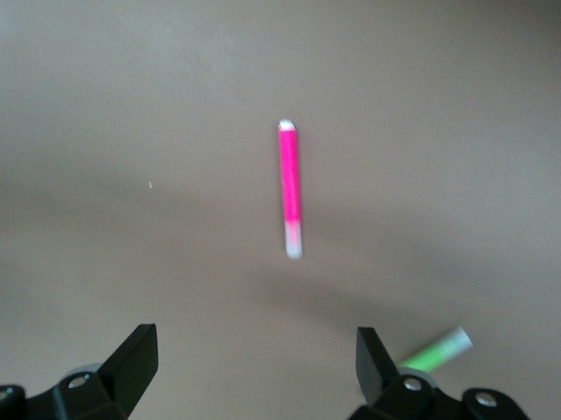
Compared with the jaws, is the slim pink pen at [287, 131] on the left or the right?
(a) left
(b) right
b
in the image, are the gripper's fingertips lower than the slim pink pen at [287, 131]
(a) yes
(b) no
a
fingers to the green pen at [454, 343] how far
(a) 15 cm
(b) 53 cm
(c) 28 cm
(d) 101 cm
c
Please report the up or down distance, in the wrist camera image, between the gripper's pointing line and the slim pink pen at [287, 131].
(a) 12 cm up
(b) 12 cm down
a
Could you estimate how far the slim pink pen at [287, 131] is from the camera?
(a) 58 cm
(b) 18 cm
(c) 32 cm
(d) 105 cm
c
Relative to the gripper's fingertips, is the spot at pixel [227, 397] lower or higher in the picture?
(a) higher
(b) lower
b
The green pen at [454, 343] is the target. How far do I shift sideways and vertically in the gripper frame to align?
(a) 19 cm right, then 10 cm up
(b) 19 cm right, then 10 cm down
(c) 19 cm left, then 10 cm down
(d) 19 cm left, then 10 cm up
b
